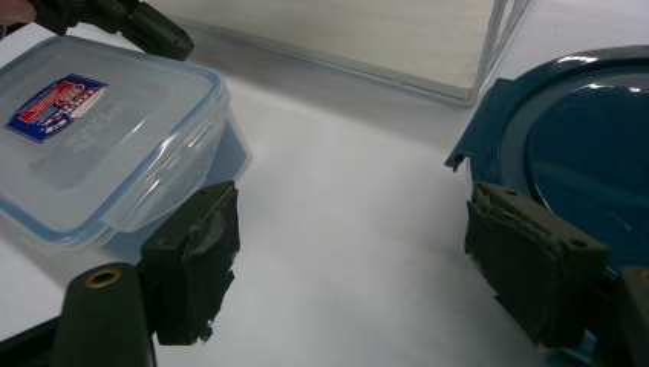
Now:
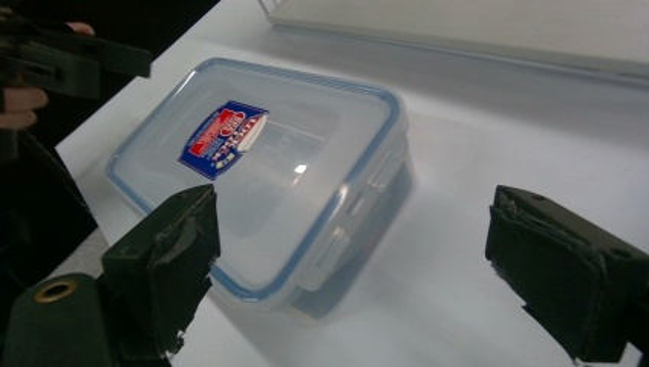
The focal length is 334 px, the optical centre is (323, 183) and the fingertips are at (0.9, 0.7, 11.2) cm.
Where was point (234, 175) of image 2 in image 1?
[63, 138]
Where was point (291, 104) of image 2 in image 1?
[129, 79]
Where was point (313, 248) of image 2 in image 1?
[126, 194]
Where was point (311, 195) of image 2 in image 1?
[133, 153]
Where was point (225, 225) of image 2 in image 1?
[47, 181]
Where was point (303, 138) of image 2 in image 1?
[135, 107]
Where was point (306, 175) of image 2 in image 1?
[132, 137]
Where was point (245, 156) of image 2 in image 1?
[77, 122]
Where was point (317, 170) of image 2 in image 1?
[142, 133]
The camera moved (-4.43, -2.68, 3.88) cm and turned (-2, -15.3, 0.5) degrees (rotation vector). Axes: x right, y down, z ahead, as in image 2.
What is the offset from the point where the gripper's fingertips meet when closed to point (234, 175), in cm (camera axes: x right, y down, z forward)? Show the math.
Same point in image 1: (63, 138)
Lens distortion: small
Corrected for the turn = (63, 138) rotated by (2, 15.3, -0.5) degrees = (183, 135)
Disparity in x = 183 - 234 = -51 px
Pixels from centre = 183 - 323 = -140 px
Depth = (focal length * move right - pixels from centre * move ahead) / disparity = (334 * (-4.43) - (-140) * 3.88) / (-51) = (-1479.62 - (-543.2)) / (-51) = -936.42 / (-51) = 18.4 cm
Right of the camera = (x - centre x) * depth / focal length = (234 - 323) * 18.4 / 334 = -4.9 cm
Down from the camera = (y - centre y) * depth / focal length = (175 - 183) * 18.4 / 334 = -0.4 cm
From the fingertips = (right, down, depth) - fingertips = (-4.9, -0.4, 18.4) - (0.9, 0.7, 11.2) = (-5.8, -1.1, 7.2) cm
Would the fingertips close on that exact spot? no
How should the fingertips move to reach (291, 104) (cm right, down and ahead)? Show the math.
Same point in image 1: (129, 79)
Lens distortion: small
Corrected for the turn = (129, 79) rotated by (2, 15.3, -0.5) degrees = (232, 79)
Disparity in x = 232 - 291 = -59 px
Pixels from centre = 232 - 323 = -91 px
Depth = (focal length * move right - pixels from centre * move ahead) / disparity = (334 * (-4.43) - (-91) * 3.88) / (-59) = (-1479.62 - (-353.08)) / (-59) = -1126.54 / (-59) = 19.1 cm
Right of the camera = (x - centre x) * depth / focal length = (291 - 323) * 19.1 / 334 = -1.8 cm
Down from the camera = (y - centre y) * depth / focal length = (104 - 183) * 19.1 / 334 = -4.5 cm
From the fingertips = (right, down, depth) - fingertips = (-1.8, -4.5, 19.1) - (0.9, 0.7, 11.2) = (-2.7, -5.2, 7.9) cm
Would the fingertips close on that exact spot? no
